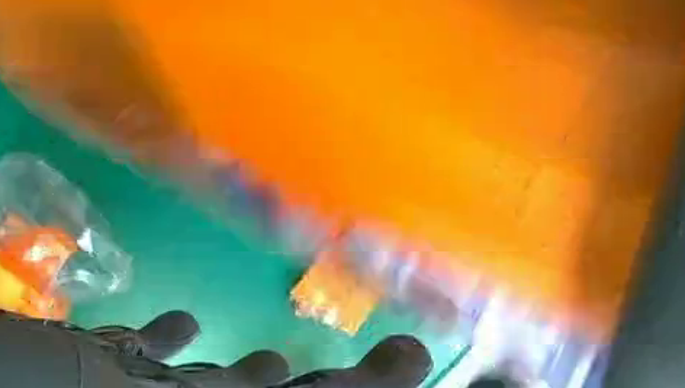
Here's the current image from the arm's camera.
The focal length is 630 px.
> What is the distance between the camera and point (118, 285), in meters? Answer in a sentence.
Measured from the camera, point (118, 285) is 0.324 m away.
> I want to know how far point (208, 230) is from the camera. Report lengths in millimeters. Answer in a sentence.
From where the picture was taken, point (208, 230) is about 353 mm away.
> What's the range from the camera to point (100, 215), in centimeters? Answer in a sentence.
Point (100, 215) has a depth from the camera of 29.6 cm.
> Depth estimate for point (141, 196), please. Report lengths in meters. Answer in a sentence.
The distance between the lens and point (141, 196) is 0.311 m.
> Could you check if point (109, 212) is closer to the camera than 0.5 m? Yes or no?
Yes
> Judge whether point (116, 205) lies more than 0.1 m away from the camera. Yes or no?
Yes
